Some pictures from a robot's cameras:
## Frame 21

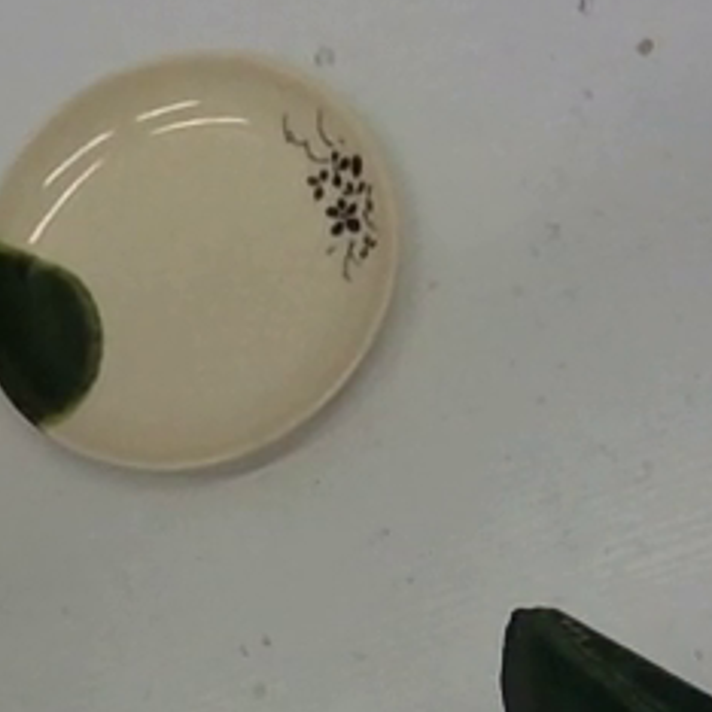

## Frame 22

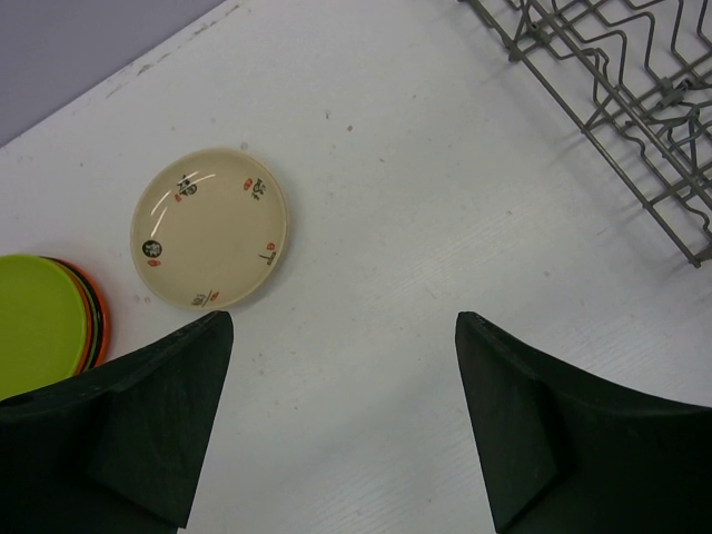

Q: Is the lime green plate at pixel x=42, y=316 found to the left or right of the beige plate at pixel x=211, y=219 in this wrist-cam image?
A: Left
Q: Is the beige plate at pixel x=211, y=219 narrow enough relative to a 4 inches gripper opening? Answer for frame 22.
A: Nope
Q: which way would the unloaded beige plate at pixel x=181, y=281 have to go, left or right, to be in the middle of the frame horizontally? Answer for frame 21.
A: Right
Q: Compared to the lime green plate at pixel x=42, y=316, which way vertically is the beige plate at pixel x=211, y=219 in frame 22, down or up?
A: Up
